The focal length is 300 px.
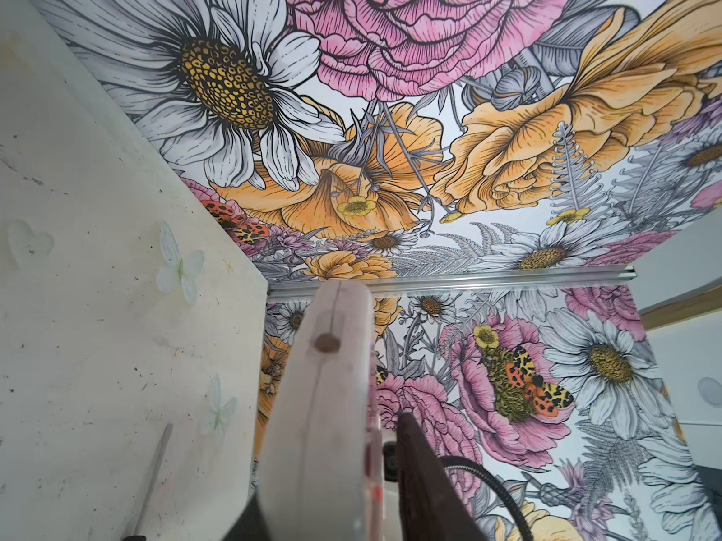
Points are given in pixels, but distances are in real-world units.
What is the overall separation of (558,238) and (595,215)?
0.09 metres

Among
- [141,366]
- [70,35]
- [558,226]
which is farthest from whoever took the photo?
[558,226]

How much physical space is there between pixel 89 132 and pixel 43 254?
0.12m

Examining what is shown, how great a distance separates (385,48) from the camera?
28.8cm

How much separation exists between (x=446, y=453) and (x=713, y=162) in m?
0.68

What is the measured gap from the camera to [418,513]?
7.1 cm

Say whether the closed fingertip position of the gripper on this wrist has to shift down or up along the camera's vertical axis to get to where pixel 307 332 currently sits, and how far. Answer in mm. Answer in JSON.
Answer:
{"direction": "up", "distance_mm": 33}

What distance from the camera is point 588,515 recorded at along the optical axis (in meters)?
0.66

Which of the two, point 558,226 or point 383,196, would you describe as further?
point 558,226

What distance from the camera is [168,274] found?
39.5 cm

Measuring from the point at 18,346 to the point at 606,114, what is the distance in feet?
2.06

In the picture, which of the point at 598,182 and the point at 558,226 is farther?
the point at 558,226

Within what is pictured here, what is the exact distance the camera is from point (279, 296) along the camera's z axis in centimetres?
84.2

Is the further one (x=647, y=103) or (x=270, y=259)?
(x=270, y=259)

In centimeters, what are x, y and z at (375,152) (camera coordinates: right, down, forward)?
(1.9, -15.1, 40.9)

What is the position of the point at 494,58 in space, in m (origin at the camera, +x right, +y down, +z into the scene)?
(0.135, -0.202, 0.304)

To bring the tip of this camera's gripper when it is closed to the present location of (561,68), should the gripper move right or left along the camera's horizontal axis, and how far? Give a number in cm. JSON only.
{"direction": "right", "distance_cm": 21.4}

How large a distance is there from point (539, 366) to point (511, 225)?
1.209ft

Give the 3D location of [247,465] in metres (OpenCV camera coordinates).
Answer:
(-0.224, 0.356, 0.606)

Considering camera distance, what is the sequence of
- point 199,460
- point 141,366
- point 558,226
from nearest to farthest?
point 141,366 → point 199,460 → point 558,226

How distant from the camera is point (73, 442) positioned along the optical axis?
26.3 centimetres

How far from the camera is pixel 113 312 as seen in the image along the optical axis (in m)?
0.31

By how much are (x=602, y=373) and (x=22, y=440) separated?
988mm

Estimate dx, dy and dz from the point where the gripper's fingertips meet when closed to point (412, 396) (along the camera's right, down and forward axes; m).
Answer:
(0.127, 0.239, 0.658)

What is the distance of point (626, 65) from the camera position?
0.32 m

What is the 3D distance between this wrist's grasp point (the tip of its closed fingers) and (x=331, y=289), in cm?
4.4

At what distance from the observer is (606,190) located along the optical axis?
52.3 centimetres
